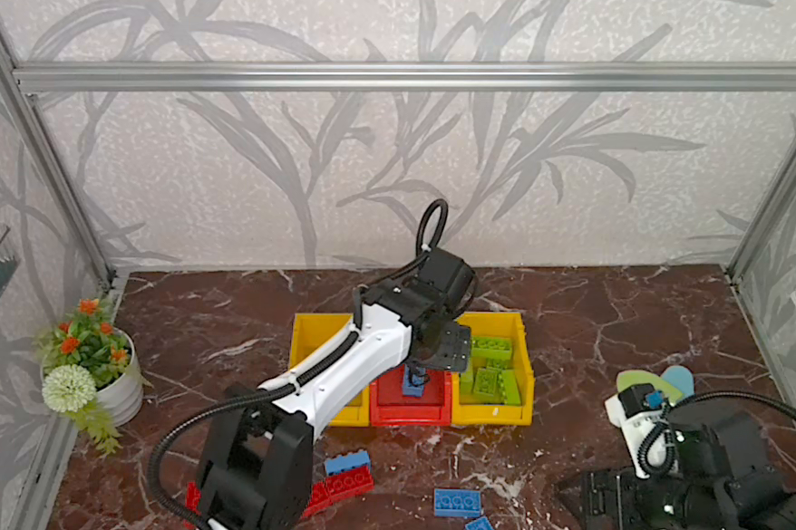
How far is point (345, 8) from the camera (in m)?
0.906
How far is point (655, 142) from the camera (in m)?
1.073
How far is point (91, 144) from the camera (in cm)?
106.4
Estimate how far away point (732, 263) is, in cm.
125.4
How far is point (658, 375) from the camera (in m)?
1.071
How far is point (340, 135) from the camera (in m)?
1.064
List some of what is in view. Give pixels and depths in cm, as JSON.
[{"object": "green lego long", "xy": [494, 385], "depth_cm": 103.3}, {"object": "blue lego", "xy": [461, 503], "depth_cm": 92.5}, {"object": "artificial orange flower plant", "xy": [83, 358], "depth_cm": 92.4}, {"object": "white flower pot", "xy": [123, 395], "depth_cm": 95.3}]
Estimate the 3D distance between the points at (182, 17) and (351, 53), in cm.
23.4
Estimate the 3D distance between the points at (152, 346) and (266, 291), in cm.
22.0
